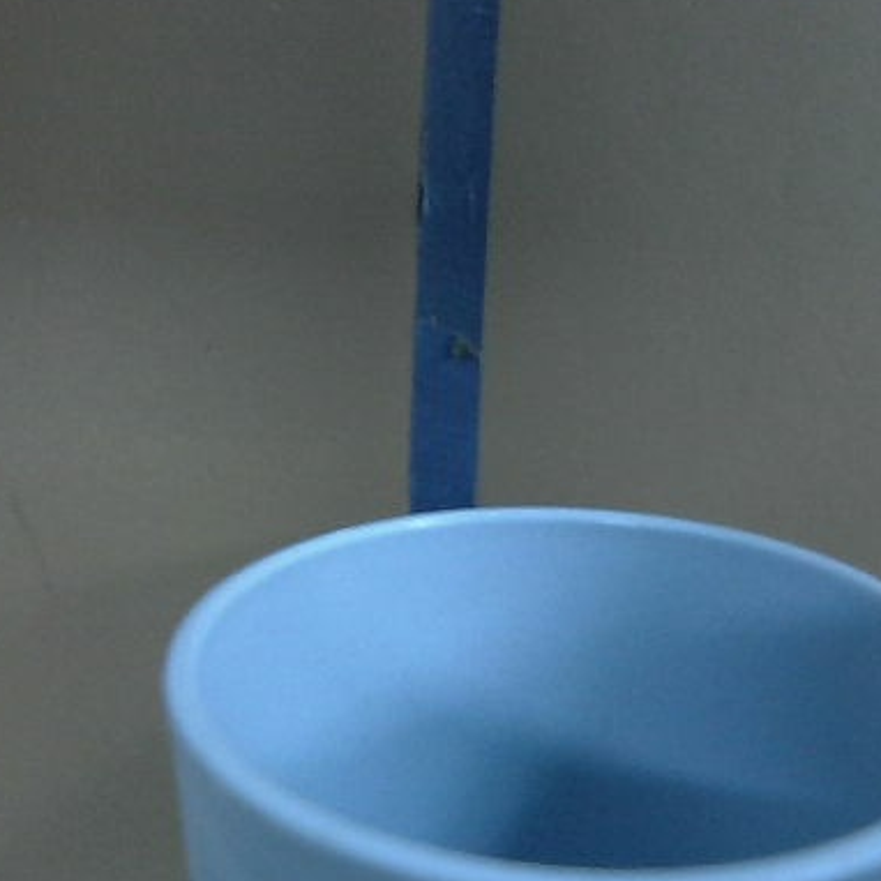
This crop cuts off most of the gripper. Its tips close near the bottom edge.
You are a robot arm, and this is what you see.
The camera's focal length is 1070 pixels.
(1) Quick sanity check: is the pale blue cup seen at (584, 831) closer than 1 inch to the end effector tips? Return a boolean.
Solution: True
